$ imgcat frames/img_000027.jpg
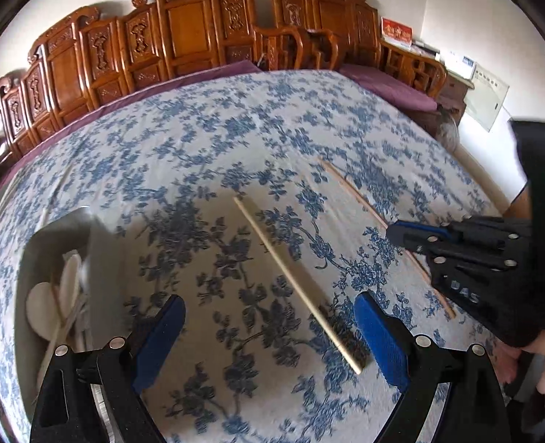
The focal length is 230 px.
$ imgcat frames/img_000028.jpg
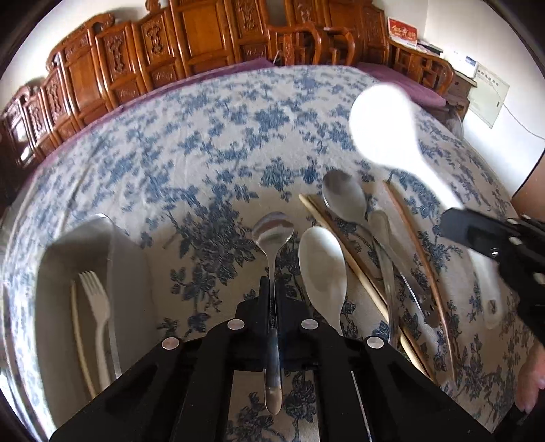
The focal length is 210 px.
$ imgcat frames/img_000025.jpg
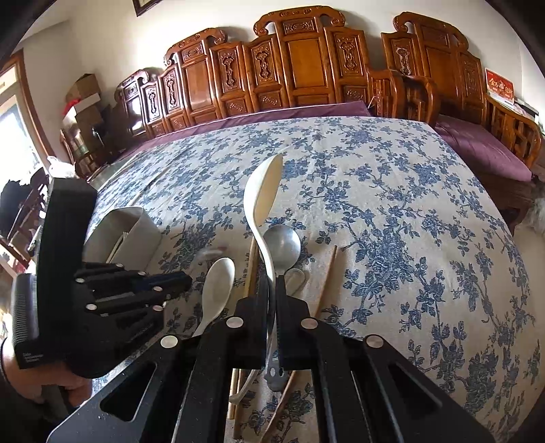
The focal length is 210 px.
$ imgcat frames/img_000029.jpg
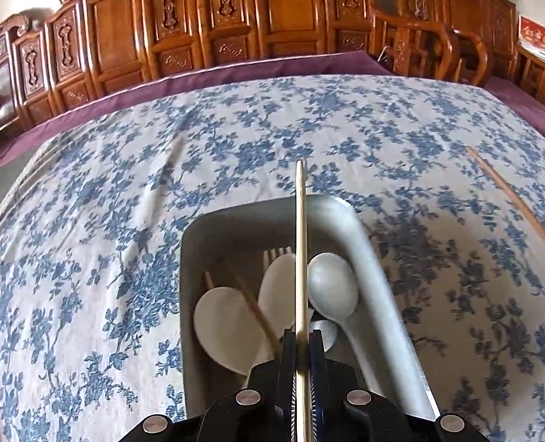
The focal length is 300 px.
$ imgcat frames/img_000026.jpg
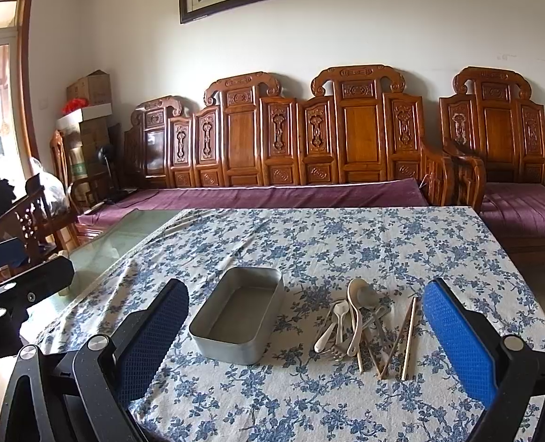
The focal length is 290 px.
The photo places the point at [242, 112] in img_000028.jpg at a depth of 28 cm.
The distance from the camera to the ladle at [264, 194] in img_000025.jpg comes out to 14 cm.
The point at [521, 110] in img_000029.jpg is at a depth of 69 cm.
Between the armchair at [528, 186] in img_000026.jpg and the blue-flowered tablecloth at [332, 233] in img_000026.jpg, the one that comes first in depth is the blue-flowered tablecloth.
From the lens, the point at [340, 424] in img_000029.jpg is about 6 cm away.
